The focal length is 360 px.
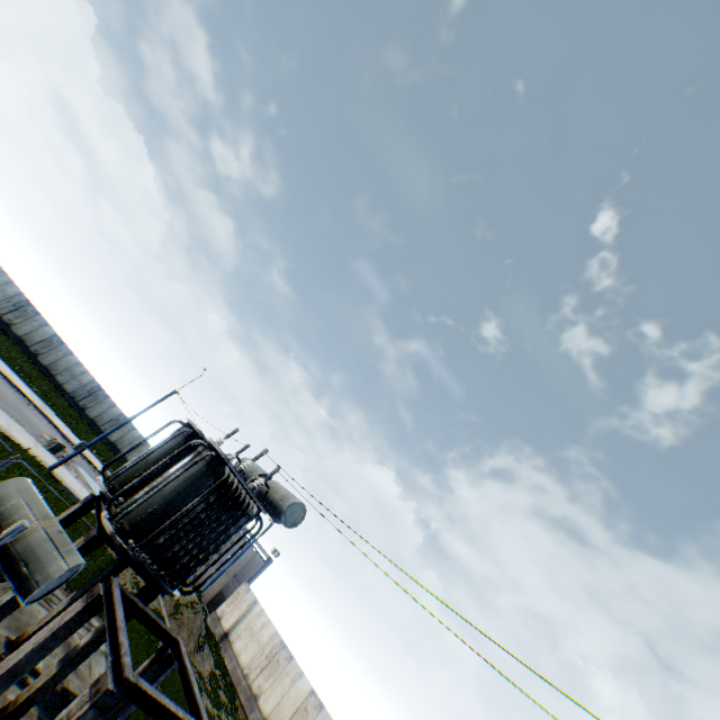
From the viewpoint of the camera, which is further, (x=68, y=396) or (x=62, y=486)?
(x=68, y=396)

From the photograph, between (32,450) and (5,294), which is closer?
(32,450)

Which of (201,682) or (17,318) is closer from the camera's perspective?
(201,682)

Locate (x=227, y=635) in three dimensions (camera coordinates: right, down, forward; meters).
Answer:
(-9.70, 20.18, 26.41)

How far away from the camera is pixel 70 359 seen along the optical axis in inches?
1560

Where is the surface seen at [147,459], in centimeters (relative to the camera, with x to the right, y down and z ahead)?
(-629, 295, 1068)

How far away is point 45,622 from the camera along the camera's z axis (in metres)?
9.69

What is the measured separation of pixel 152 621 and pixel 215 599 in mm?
27514

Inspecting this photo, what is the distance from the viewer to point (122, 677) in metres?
5.16

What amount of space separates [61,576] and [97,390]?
44.1 metres

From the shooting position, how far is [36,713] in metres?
8.73

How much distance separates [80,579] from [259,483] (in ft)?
35.1

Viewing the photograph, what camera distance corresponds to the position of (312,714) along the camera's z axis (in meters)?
20.3

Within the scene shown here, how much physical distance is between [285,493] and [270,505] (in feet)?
1.80

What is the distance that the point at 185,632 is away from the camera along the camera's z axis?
2039cm

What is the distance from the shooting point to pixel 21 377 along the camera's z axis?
29.7 m

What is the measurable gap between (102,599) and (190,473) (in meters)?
2.94

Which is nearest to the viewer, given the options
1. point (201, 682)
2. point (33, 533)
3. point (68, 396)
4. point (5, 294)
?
point (33, 533)

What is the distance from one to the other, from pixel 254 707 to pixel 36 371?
35320 mm

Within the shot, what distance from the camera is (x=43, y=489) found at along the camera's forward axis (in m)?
17.4

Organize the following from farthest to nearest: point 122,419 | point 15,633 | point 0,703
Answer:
point 122,419, point 15,633, point 0,703

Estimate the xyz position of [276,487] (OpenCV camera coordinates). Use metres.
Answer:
(-2.65, 4.03, 11.37)

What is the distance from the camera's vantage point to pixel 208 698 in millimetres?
18734
